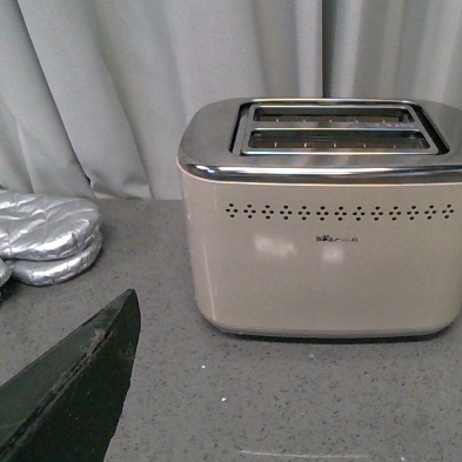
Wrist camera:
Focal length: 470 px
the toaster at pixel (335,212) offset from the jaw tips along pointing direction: 215 mm.
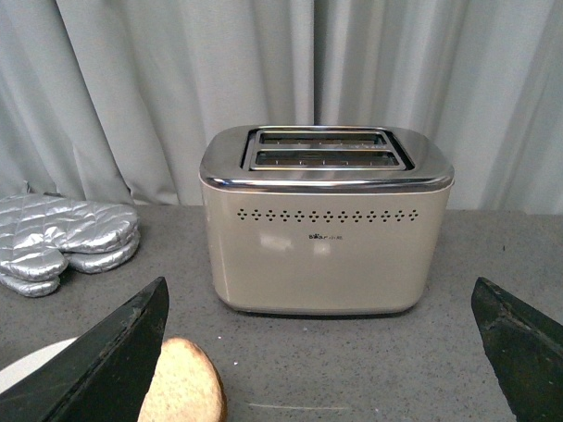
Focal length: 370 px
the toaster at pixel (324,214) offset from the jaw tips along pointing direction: 215 mm.
